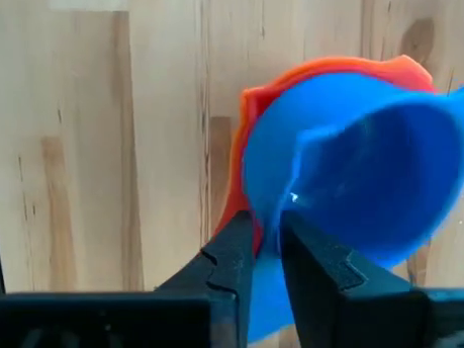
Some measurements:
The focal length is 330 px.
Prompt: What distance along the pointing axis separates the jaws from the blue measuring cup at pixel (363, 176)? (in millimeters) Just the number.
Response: 35

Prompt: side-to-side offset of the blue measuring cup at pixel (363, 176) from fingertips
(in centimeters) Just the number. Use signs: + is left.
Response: -4.4

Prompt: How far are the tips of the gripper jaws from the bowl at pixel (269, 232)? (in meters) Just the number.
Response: 0.012

